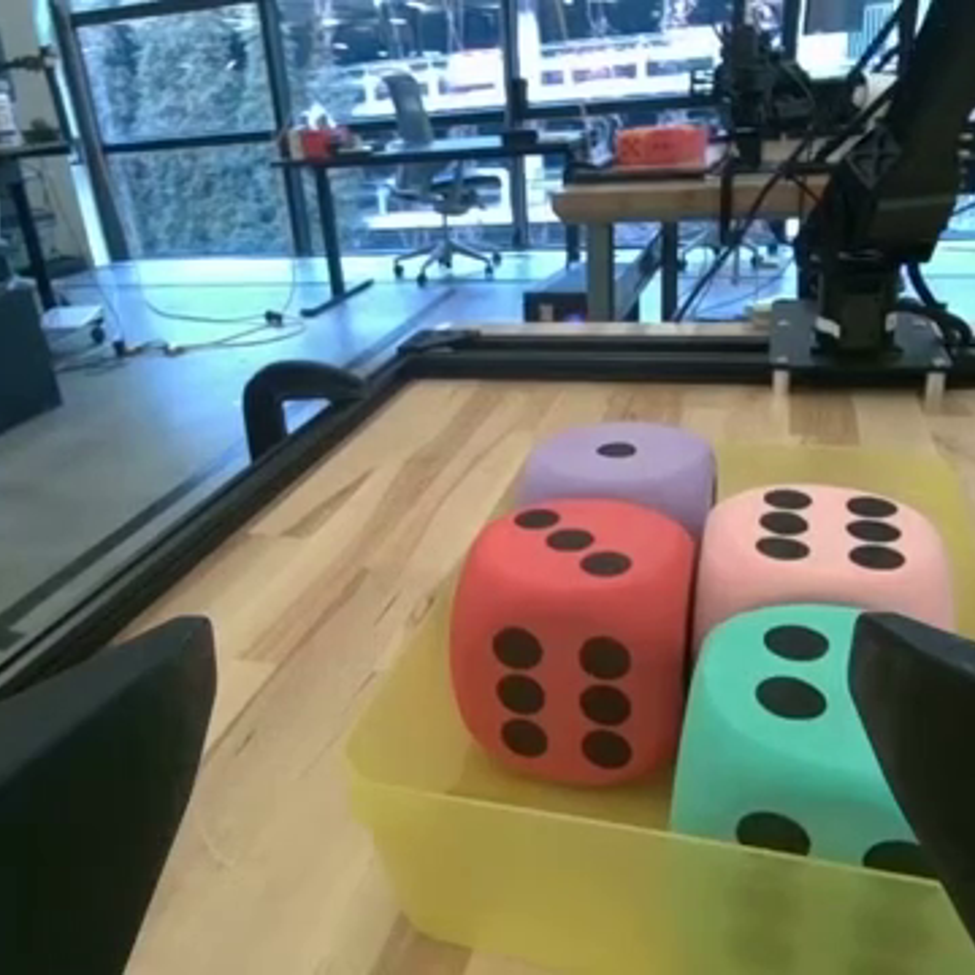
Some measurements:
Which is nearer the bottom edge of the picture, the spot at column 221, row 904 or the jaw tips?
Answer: The spot at column 221, row 904
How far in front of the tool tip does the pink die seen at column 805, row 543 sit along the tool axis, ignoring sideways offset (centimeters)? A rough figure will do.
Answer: 18 centimeters
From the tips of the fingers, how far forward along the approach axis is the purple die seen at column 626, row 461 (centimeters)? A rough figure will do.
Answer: 26 centimeters
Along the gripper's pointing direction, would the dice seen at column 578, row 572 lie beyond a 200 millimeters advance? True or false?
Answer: False
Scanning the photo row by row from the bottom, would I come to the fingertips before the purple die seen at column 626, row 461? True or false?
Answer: True
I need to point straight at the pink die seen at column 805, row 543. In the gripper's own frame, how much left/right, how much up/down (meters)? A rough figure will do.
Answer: Right: 0.10 meters; down: 0.06 meters
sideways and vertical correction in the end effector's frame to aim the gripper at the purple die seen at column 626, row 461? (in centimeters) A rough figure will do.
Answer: Right: 6 centimeters; down: 6 centimeters
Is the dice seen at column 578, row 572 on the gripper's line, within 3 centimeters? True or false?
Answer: False
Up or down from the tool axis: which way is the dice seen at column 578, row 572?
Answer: Down
